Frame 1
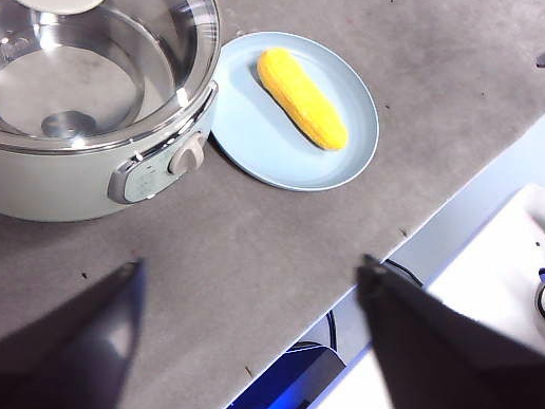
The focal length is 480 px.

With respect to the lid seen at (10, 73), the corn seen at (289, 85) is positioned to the right in the frame.
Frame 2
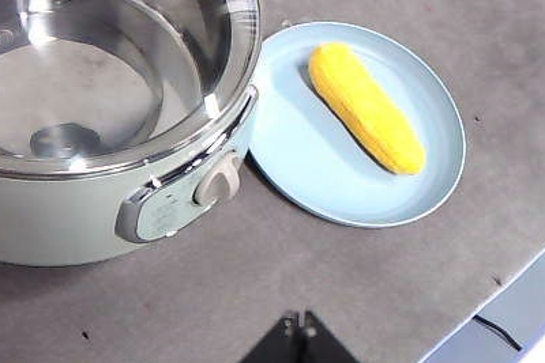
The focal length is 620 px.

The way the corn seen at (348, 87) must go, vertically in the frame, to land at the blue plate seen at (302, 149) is down.
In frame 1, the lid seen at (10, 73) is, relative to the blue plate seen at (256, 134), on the left.
